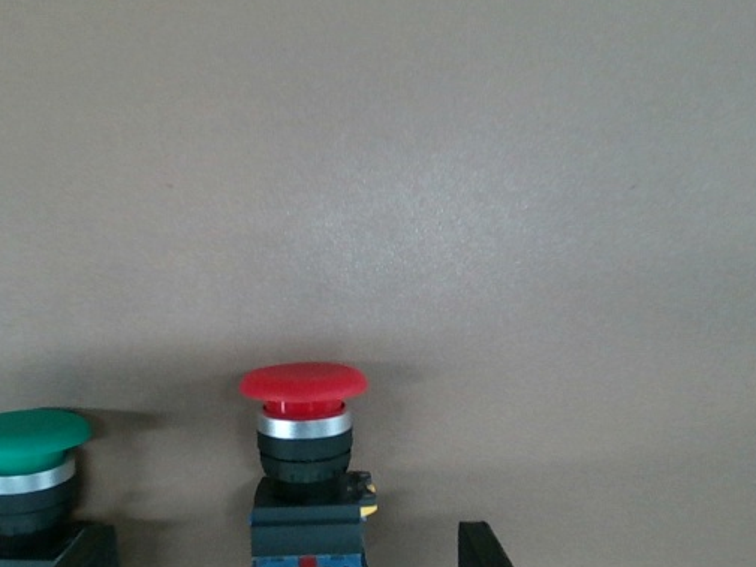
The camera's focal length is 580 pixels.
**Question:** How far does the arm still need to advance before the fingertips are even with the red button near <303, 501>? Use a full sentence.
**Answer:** The along-axis distance from the fingertips to the red button near <303, 501> works out to 13 mm.

